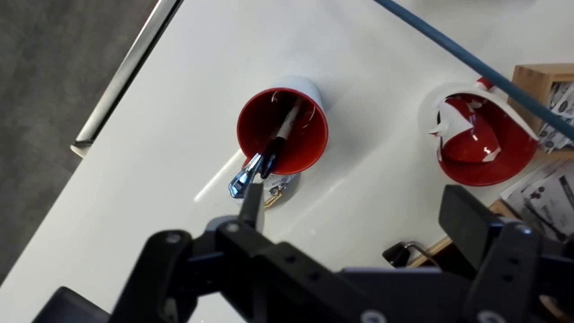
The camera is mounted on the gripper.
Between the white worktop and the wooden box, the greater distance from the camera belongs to the white worktop.
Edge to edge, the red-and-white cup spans 13 centimetres.
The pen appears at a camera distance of 36 centimetres.
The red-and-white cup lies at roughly 33 centimetres from the camera.
